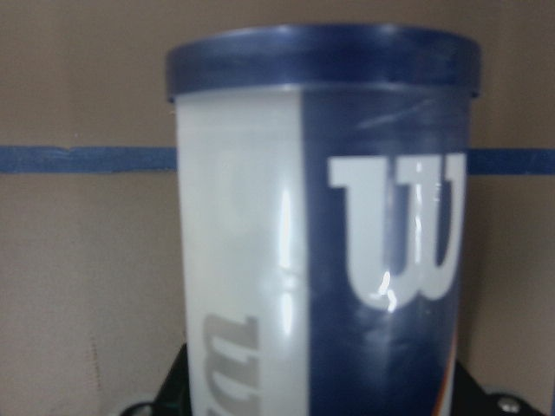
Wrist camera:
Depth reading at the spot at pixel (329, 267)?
4.1 inches
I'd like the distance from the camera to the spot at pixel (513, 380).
6.6 inches
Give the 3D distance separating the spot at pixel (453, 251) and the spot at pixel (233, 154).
2.9 inches
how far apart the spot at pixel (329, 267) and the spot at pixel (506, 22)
4.5 inches
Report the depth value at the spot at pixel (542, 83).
5.8 inches
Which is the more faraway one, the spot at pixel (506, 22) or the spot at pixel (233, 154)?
the spot at pixel (506, 22)
